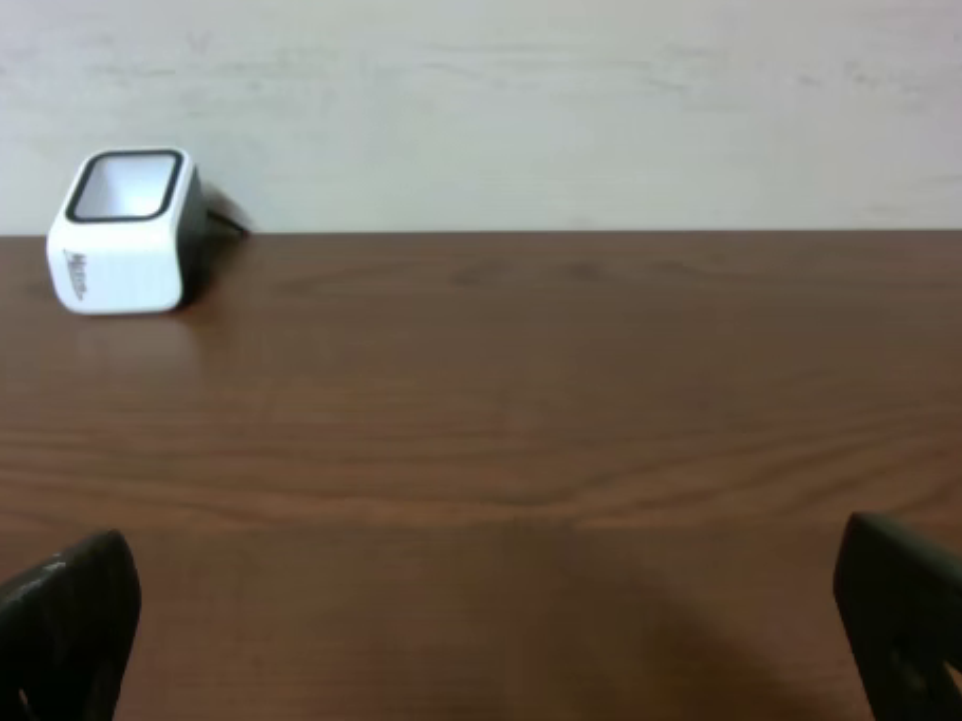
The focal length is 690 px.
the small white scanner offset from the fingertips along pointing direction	14.7 inches
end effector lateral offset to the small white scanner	left by 9.3 inches
